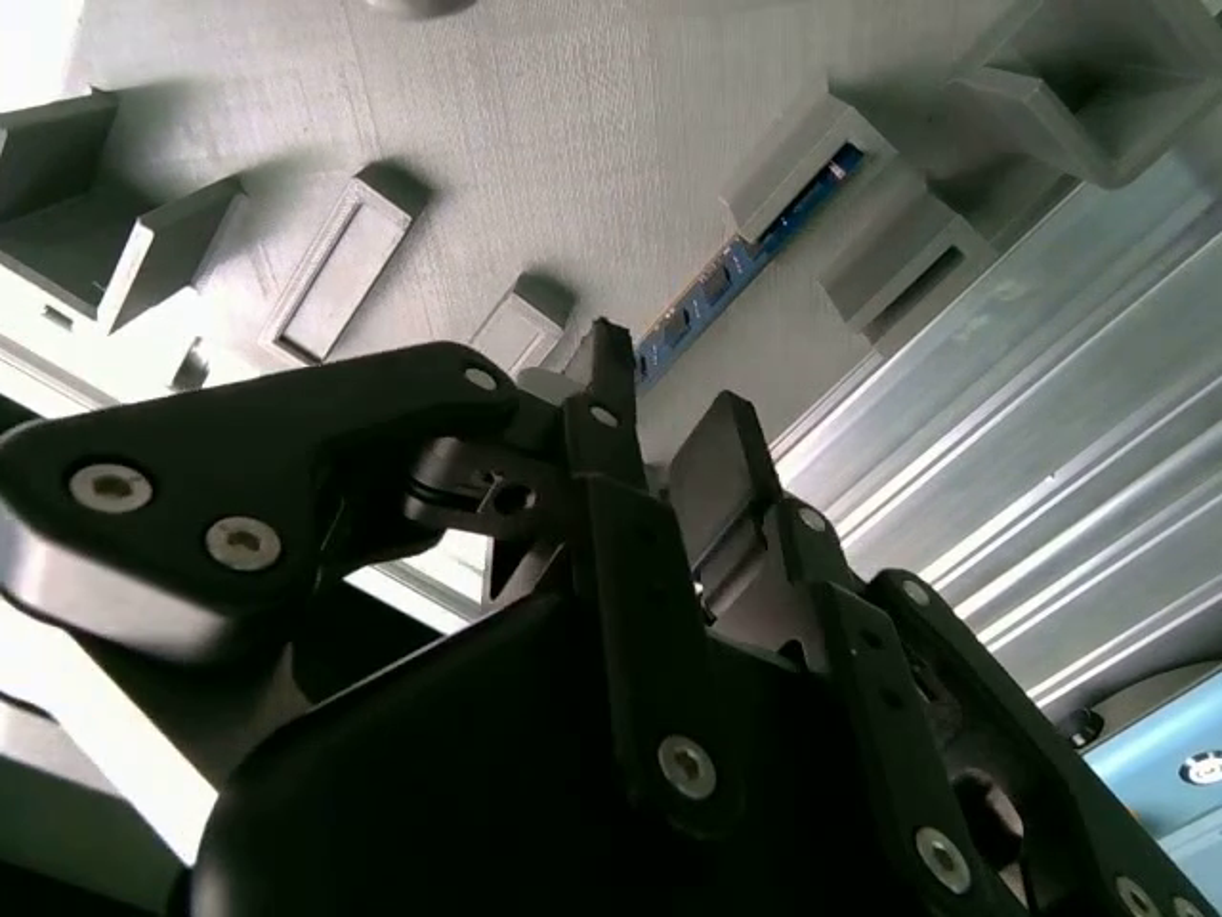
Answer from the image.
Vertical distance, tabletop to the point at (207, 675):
0.154 metres
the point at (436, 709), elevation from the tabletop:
0.156 metres
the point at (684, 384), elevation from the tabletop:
0.000 metres
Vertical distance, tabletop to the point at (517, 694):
0.152 metres
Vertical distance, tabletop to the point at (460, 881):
0.171 metres
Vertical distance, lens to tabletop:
0.200 metres
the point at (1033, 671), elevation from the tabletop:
0.000 metres
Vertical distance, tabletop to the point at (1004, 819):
0.146 metres
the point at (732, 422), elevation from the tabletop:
0.073 metres
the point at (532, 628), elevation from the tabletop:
0.143 metres
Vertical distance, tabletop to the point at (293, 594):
0.149 metres
